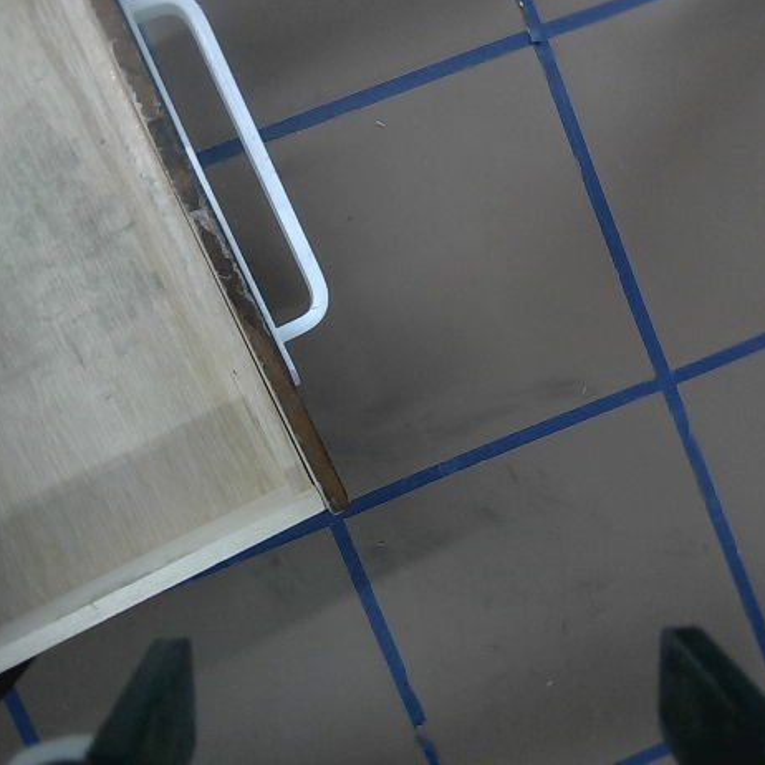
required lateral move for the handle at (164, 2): Left.
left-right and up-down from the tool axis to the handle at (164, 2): Left by 0.10 m and up by 0.20 m.
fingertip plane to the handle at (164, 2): 0.20 m.
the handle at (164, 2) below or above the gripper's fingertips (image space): Above.
